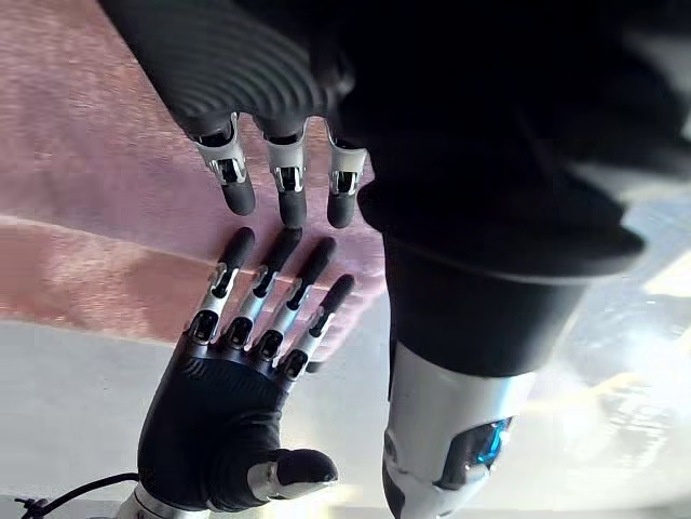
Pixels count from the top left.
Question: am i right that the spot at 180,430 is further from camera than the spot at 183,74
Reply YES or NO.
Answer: YES.

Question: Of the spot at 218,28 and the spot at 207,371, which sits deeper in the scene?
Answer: spot at 207,371

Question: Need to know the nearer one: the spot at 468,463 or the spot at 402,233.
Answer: spot at 402,233

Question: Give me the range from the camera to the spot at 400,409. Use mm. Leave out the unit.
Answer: 81

